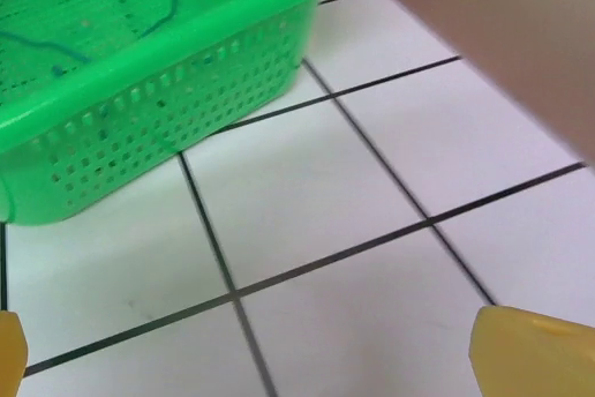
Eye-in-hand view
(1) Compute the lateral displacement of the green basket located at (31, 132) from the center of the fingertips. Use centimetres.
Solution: 6.9 centimetres to the left.
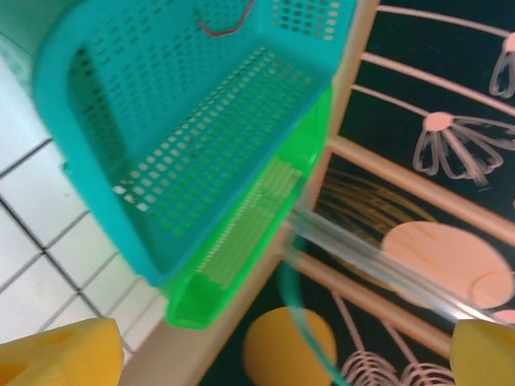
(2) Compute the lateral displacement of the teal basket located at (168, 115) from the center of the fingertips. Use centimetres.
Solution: 11.7 centimetres to the left.
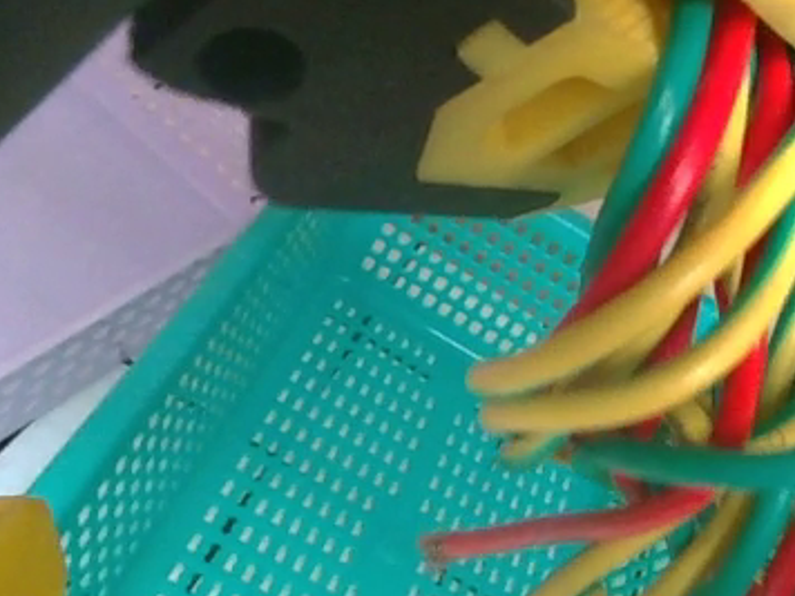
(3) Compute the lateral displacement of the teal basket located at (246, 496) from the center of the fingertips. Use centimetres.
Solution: 9.5 centimetres to the left.
